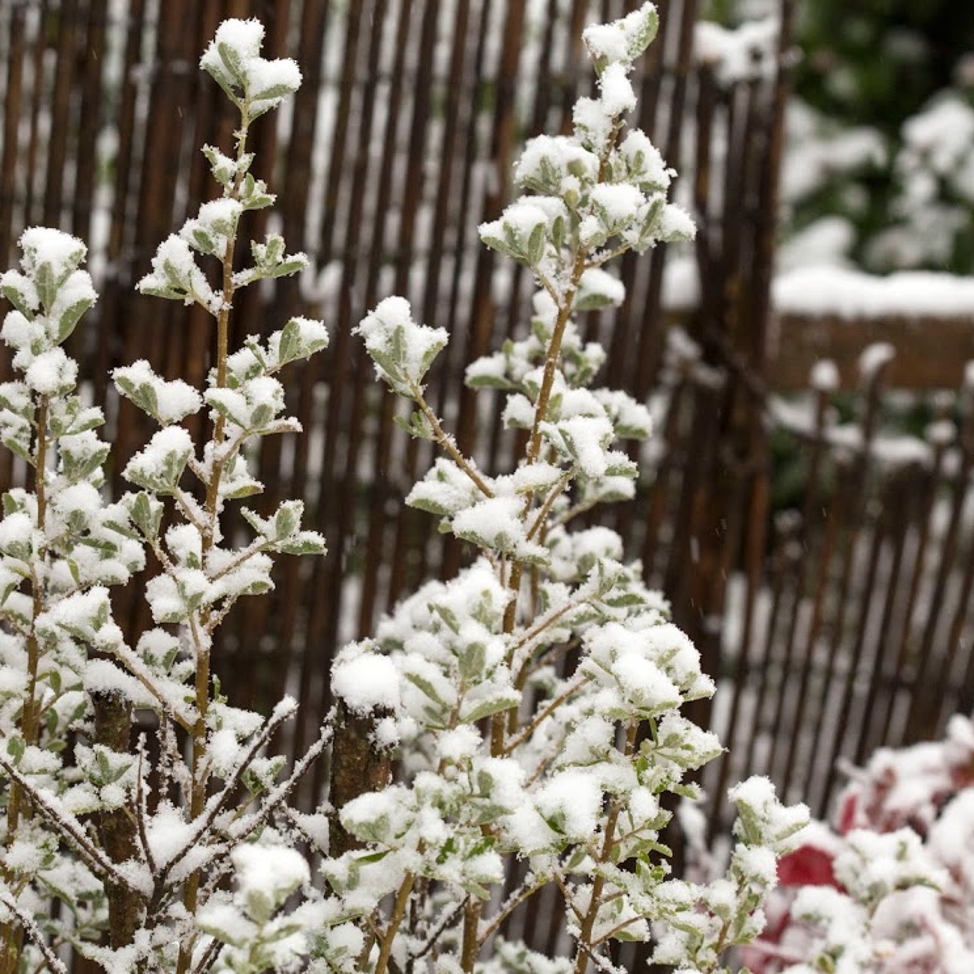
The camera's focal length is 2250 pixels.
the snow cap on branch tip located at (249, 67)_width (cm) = 2.7
